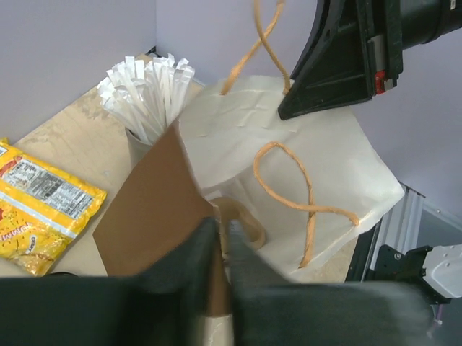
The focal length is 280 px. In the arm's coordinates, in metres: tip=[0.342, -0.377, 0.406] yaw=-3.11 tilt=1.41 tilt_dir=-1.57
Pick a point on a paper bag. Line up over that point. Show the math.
Paper bag: at (225, 129)
Where the gripper would land: (183, 309)
Gap right in the picture ≈ 0.011 m
Gap up in the picture ≈ 0.110 m
Picture right, in the arm's axes = (cos(yaw), sin(yaw)) = (cos(-3.11), sin(-3.11)) = (-1.000, -0.032)
Picture up, in the arm's axes = (-sin(yaw), cos(yaw)) = (0.032, -1.000)
Move = gap right × picture right + gap up × picture up = 0.011 × (-1.000, -0.032) + 0.110 × (0.032, -1.000) = (-0.007, -0.110) m
Target = tip + move = (0.342, -0.377) + (-0.007, -0.110) = (0.335, -0.487) m
Distance to move = √((-0.007)² + (-0.110)²) = 0.110 m
Lined up to begin with (within 0.02 m)? 0.110 ≥ 0.02, so no
